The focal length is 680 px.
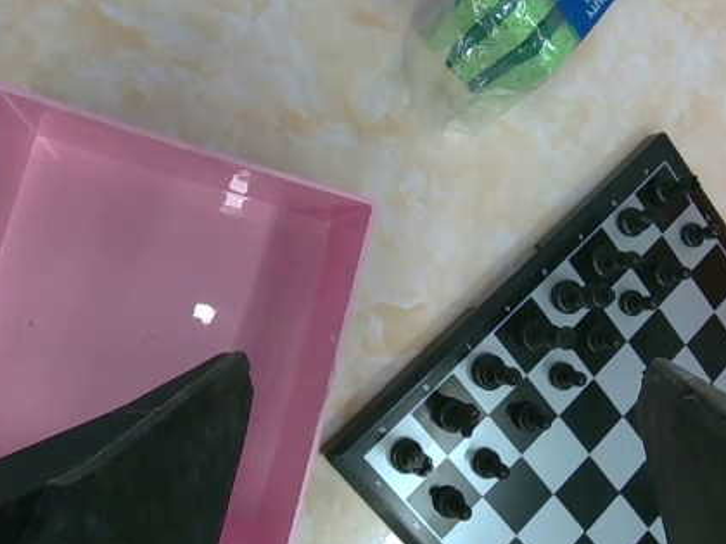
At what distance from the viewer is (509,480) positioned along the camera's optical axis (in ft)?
1.191

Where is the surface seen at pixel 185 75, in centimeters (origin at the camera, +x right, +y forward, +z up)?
(-8.6, 34.5, 9.7)

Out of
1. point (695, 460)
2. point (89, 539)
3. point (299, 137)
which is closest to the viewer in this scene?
point (89, 539)

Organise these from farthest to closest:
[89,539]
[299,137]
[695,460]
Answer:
[299,137] > [695,460] > [89,539]

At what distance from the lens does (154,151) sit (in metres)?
0.292

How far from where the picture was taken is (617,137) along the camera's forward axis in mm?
411

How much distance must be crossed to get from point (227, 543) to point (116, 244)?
0.146 meters

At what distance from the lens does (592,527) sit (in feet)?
1.230

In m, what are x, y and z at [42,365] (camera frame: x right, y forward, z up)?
(-0.143, 0.317, -0.042)

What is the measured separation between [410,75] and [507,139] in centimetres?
6.8

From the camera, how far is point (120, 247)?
0.328 m

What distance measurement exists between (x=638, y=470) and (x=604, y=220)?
5.96 inches

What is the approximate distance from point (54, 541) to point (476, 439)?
0.988ft

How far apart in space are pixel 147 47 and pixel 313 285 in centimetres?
14.0

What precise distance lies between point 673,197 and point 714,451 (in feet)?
1.099

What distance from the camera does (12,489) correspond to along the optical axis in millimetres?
81

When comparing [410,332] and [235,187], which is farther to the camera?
[410,332]

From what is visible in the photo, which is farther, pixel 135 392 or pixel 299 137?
pixel 299 137

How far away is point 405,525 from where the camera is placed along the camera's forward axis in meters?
0.348

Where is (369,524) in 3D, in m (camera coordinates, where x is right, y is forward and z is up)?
(0.004, 0.358, -0.135)

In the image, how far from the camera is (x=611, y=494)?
0.379 m

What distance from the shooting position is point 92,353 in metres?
0.323

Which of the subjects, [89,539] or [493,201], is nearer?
[89,539]
